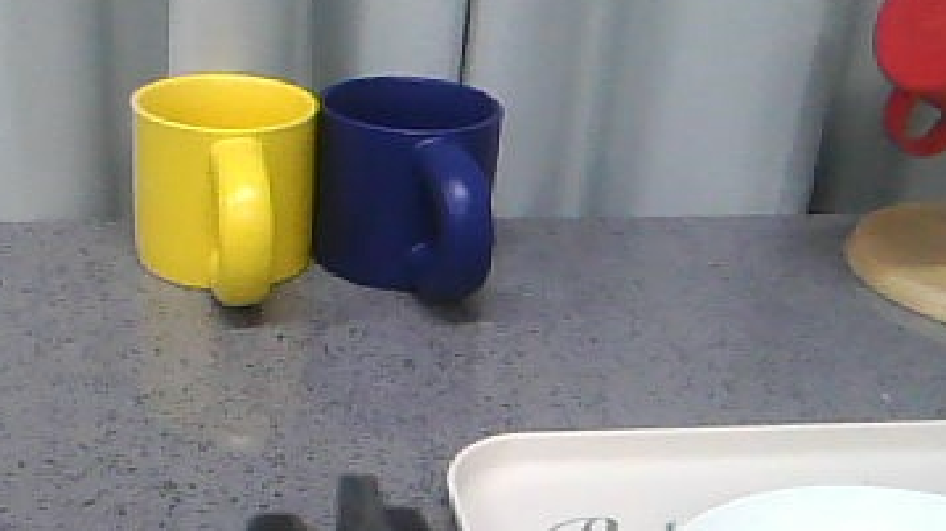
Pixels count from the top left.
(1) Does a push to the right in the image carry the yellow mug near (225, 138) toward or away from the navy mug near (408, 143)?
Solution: Toward
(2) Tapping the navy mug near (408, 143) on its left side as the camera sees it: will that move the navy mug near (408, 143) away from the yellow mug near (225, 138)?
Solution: Yes
